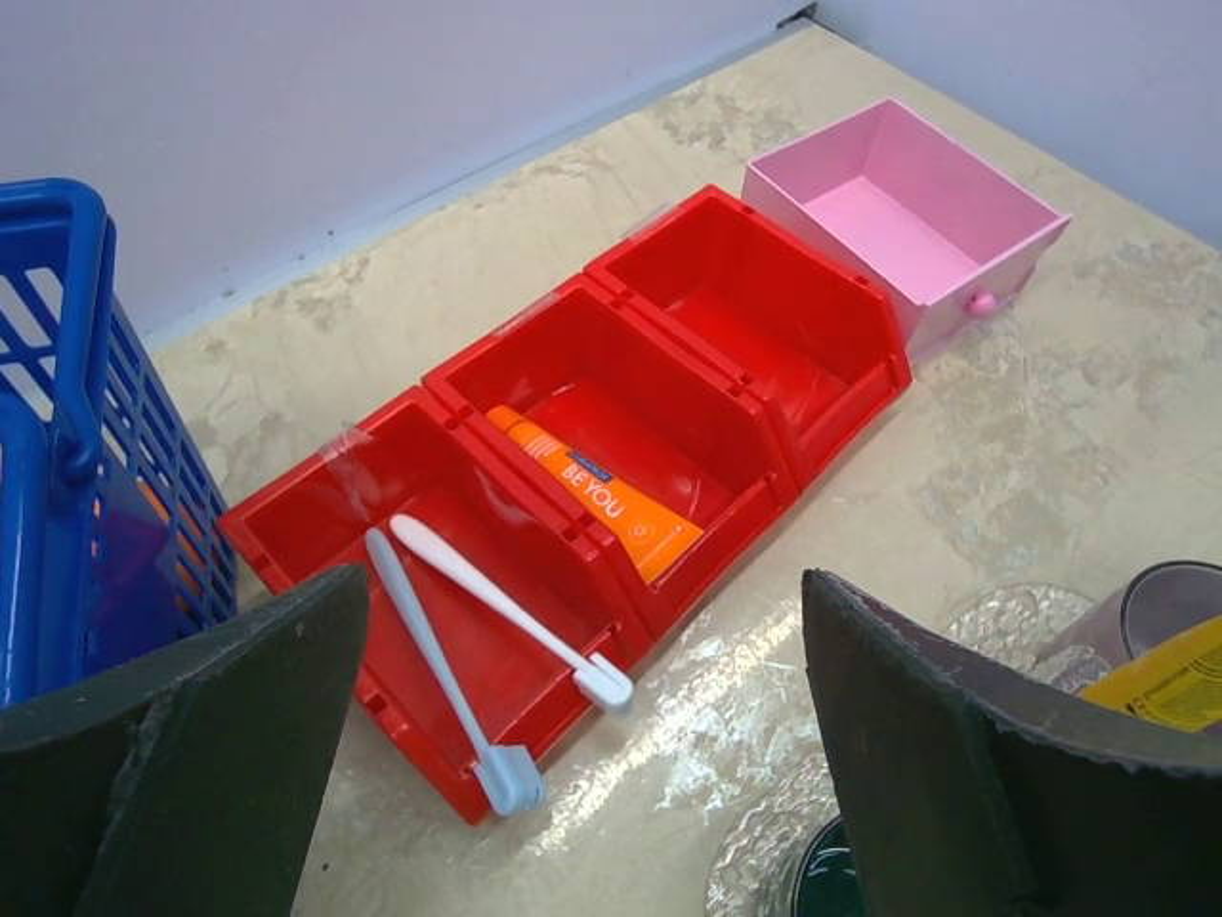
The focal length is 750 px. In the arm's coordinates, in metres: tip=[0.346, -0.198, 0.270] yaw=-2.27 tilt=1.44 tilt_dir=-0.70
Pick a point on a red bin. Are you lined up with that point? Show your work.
Red bin: at (764, 285)
Going straight down, the gripper lands at: (598, 811)
Offset right in the image ≈ 0.109 m
Offset up in the image ≈ 0.316 m
Image right, in the arm's axes = (cos(yaw), sin(yaw)) = (cos(-2.27), sin(-2.27)) = (-0.644, -0.765)
Image up, in the arm's axes = (-sin(yaw), cos(yaw)) = (0.765, -0.644)
Move = offset right * image right + offset up * image up = 0.109 * (-0.644, -0.765) + 0.316 * (0.765, -0.644) = (0.172, -0.287) m
Target = tip + move = (0.346, -0.198) + (0.172, -0.287) = (0.518, -0.485) m
Distance to move = sqrt(0.172^2 + (-0.287)^2) = 0.335 m
Lined up (within 0.02 m)? 0.335 >= 0.02, so no
